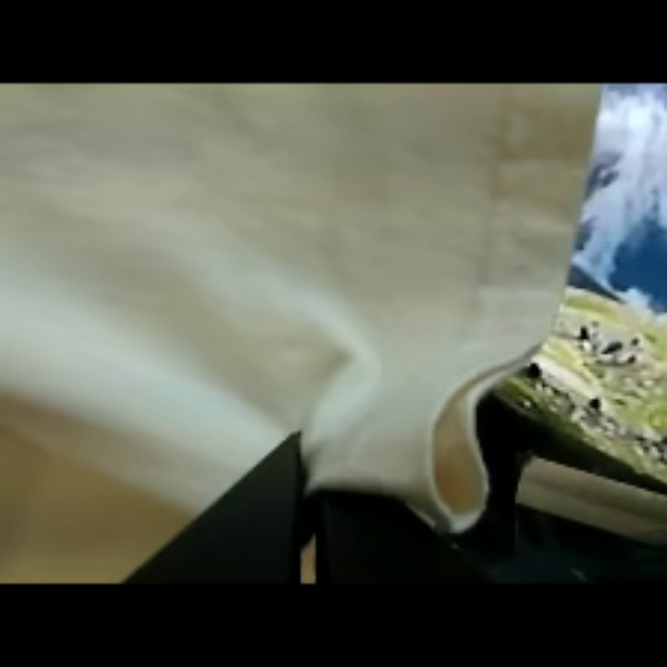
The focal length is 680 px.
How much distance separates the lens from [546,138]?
21.3 cm

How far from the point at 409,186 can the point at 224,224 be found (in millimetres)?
62

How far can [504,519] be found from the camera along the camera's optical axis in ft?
0.772

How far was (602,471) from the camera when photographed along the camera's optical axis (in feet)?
0.746

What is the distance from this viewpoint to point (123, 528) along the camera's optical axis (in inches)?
9.78

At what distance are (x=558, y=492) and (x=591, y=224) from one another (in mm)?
88

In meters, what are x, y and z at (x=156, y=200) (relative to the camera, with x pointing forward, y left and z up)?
(0.229, 0.045, 0.057)

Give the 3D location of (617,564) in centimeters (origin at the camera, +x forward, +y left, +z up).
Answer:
(22.6, -10.8, -6.5)

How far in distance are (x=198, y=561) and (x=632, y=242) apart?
7.01 inches

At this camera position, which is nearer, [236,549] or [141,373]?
[236,549]

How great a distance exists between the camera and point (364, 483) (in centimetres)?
13.1

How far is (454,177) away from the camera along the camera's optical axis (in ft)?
0.718

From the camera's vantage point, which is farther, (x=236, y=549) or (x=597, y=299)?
(x=597, y=299)

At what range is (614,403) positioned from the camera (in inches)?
8.80

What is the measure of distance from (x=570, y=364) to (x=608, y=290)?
0.087 ft

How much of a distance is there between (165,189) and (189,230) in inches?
0.64

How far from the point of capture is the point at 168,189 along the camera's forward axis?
22.9cm

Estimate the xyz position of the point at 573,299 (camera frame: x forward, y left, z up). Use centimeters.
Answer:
(22.1, -9.2, 2.3)

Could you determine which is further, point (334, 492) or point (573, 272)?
point (573, 272)

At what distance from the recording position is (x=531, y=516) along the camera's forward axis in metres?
0.233

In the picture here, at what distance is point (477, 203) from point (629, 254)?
0.163 feet
